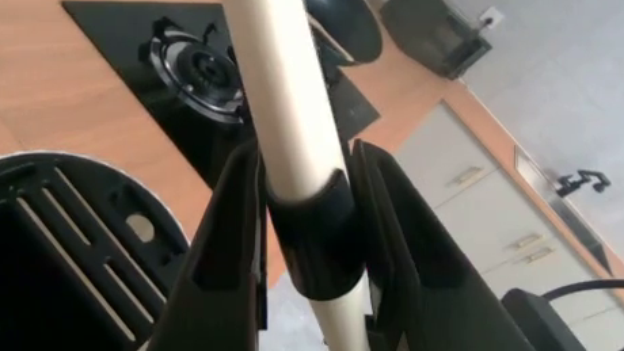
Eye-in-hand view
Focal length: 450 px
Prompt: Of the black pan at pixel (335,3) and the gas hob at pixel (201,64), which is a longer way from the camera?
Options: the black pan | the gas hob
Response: the black pan

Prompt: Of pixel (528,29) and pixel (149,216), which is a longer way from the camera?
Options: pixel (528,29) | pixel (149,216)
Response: pixel (528,29)

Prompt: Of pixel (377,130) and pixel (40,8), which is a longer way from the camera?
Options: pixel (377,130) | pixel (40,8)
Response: pixel (377,130)

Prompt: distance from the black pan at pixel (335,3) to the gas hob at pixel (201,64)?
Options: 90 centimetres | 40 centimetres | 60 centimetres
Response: 40 centimetres

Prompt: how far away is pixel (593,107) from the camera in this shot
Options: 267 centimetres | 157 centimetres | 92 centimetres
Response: 157 centimetres

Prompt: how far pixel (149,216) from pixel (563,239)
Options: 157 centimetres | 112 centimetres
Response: 157 centimetres

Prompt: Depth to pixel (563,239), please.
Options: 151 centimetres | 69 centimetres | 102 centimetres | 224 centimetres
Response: 151 centimetres

